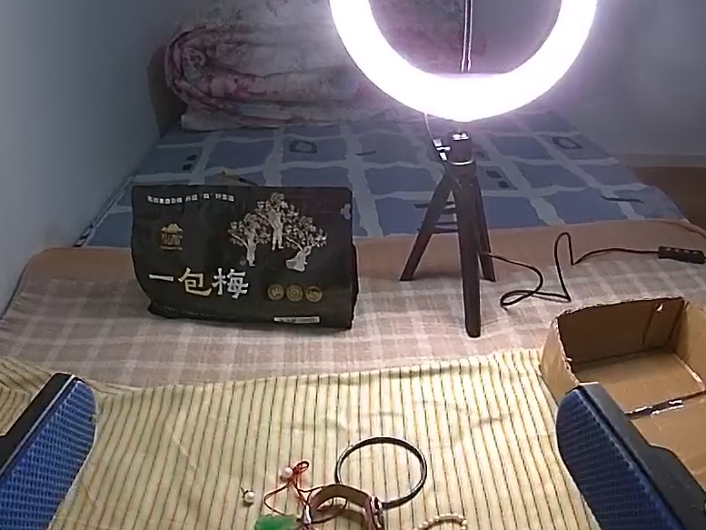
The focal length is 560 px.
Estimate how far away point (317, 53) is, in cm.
123.7
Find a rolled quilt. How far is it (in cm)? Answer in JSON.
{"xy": [263, 59], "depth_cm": 123.3}
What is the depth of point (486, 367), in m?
0.50
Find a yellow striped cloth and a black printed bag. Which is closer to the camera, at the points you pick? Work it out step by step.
Yellow striped cloth: pixel (173, 451), depth ≈ 42.8 cm
Black printed bag: pixel (243, 269), depth ≈ 57.1 cm
Comparison: 42.8 < 57.1
Closer to the camera: yellow striped cloth
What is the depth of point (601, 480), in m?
0.09
